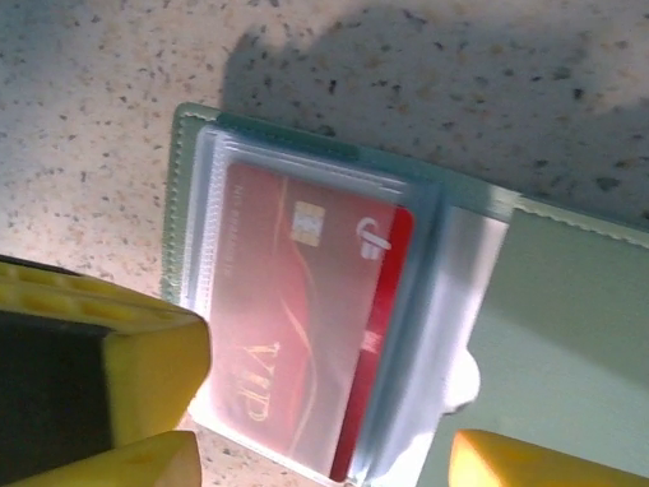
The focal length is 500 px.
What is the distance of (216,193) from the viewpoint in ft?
0.472

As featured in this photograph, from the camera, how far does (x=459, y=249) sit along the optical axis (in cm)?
12.4

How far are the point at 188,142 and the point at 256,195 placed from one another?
2.9 centimetres

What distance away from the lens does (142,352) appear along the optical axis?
95 millimetres

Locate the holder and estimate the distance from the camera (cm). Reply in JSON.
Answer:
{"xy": [596, 329], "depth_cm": 11.4}

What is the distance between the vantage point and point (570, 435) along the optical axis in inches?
4.77

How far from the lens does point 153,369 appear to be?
100 mm

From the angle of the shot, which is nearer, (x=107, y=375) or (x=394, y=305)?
(x=107, y=375)

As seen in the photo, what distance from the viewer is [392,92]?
0.427 feet

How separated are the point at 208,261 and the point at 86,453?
0.070 m

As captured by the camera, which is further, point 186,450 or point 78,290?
point 78,290

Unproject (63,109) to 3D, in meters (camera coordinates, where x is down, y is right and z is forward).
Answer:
(-0.049, -0.095, 0.181)

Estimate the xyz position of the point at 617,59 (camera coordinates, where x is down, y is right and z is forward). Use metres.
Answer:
(-0.039, 0.063, 0.109)

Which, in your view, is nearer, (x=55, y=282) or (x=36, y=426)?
(x=36, y=426)

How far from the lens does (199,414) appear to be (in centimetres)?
16.8

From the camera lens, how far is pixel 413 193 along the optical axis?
0.124 metres

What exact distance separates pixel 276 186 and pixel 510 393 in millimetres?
81

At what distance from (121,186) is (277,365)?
8.6cm
